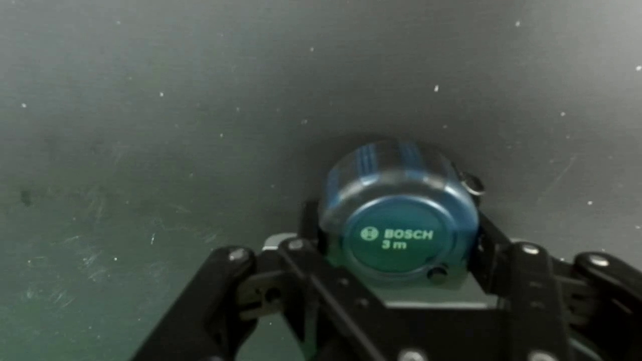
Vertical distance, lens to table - 14.7cm
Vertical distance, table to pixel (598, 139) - 0.0cm
